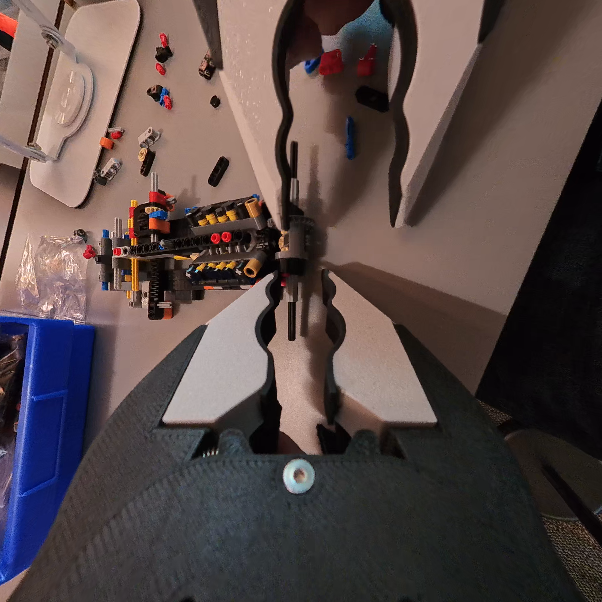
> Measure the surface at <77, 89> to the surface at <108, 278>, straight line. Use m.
0.241 meters.
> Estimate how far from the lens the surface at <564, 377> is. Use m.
0.170 meters.
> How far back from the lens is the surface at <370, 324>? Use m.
0.094 meters.
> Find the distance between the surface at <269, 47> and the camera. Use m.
0.084 meters.
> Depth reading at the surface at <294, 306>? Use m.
0.149 meters.
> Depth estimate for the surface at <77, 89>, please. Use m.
0.285 meters.
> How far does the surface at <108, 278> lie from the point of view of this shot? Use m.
0.224 meters.
